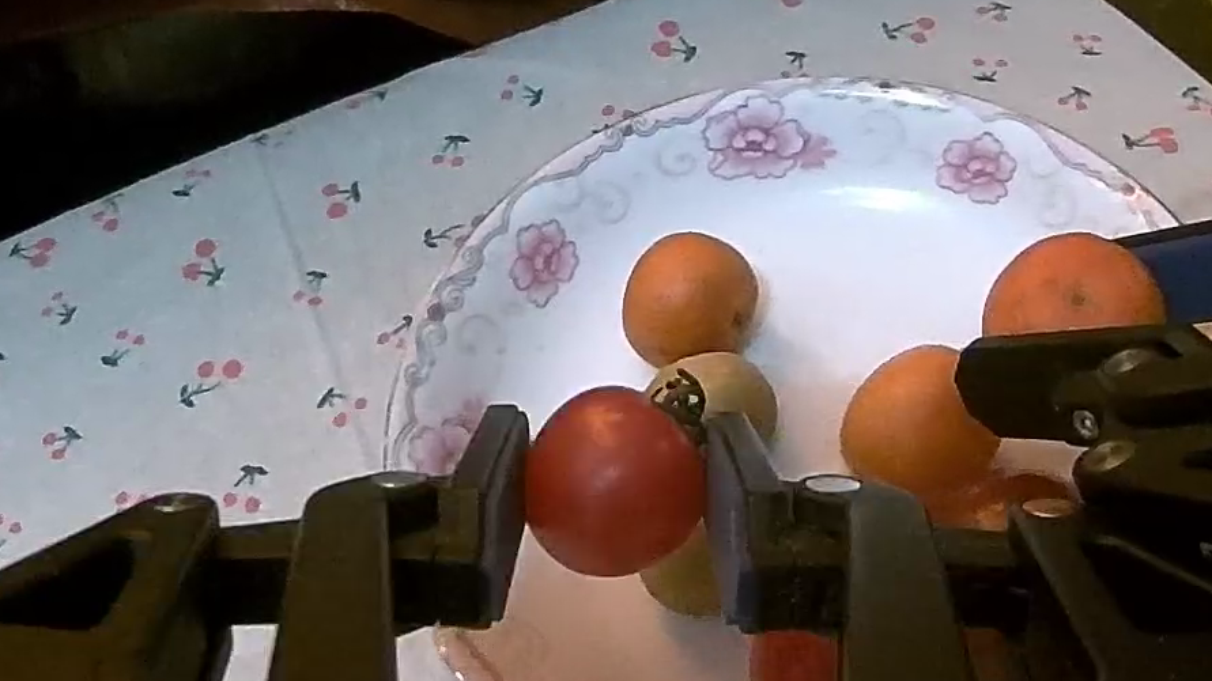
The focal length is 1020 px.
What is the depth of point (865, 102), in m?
0.244
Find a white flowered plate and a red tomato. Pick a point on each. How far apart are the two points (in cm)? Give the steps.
White flowered plate: at (872, 207), depth ≈ 24.5 cm
Red tomato: at (615, 472), depth ≈ 13.6 cm
Difference in the image plane ≈ 7.2 cm
Depth difference = 24.5 - 13.6 = 10.9 cm
Straight-line distance = √(difference in the image plane² + depth difference²) = √(7.2² + 10.9²) = 13.1 cm
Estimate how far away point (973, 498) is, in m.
0.168
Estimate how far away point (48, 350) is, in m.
0.254
